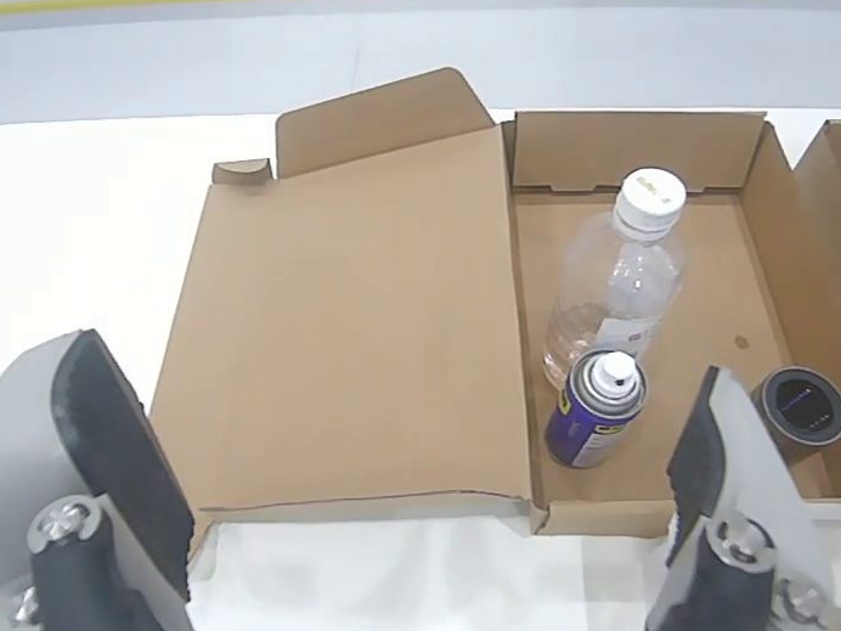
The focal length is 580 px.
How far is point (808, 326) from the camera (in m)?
0.410
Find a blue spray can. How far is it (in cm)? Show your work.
Location: (600, 400)
Edge pixels: (561, 392), (628, 424)
Apparent size = sqrt((628 - 561)^2 + (424 - 392)^2) = 74 px
Real size ≈ 4.0 cm
Distance from the camera = focal length * real size / apparent size = 580 * 4.0 / 74 = 31.4 cm
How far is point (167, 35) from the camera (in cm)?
206.2
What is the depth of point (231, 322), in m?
0.453
